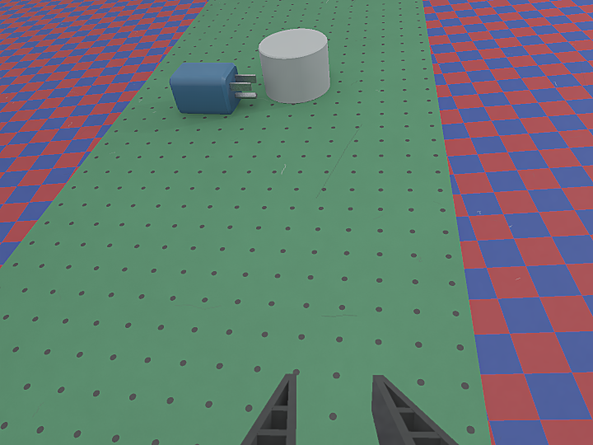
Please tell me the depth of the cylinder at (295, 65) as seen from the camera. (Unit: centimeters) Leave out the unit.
33.7
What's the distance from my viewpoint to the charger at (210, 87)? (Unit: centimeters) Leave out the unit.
34.1
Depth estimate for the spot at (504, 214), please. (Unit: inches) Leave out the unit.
9.8
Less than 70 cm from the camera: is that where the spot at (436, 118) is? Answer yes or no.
Yes.
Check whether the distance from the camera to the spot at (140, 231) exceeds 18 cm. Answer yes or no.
Yes.
